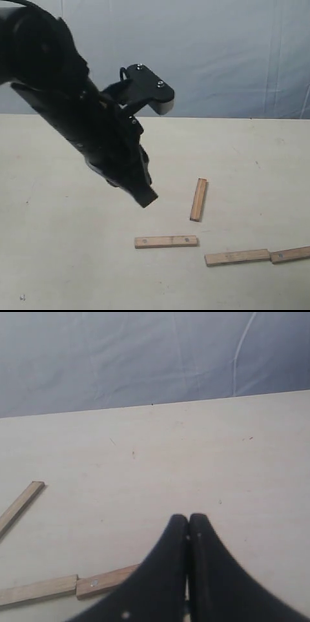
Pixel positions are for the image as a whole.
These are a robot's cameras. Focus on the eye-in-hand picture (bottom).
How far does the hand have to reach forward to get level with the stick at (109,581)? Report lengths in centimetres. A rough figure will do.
about 15 cm
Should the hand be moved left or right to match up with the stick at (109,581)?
left
